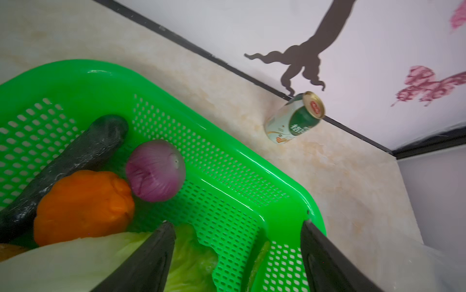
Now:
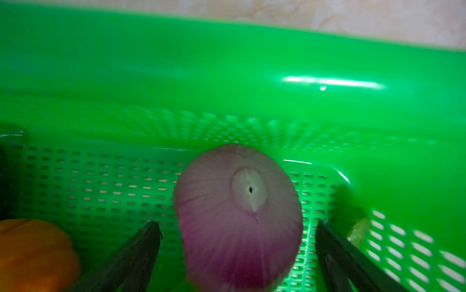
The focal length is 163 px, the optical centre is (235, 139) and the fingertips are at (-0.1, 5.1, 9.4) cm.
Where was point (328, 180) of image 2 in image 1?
[257, 223]
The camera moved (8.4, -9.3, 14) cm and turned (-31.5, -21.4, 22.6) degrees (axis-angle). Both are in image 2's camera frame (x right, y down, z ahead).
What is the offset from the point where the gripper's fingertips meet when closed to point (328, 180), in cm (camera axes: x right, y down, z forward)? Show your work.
Same point in image 1: (257, 223)
Lens distortion: small, but non-square pixels can throw off triangulation
Depth: about 13.3 cm
Right of the camera = (x - centre x) * depth / focal length = (328 - 235) * 13.3 / 163 = 7.6 cm
Down from the camera = (y - centre y) * depth / focal length = (180 - 139) * 13.3 / 163 = 3.3 cm
From the fingertips = (right, down, depth) - fingertips = (7.6, 3.3, 13.3) - (-0.1, 5.1, 9.4) = (7.7, -1.8, 3.9) cm
Between the fingers? no
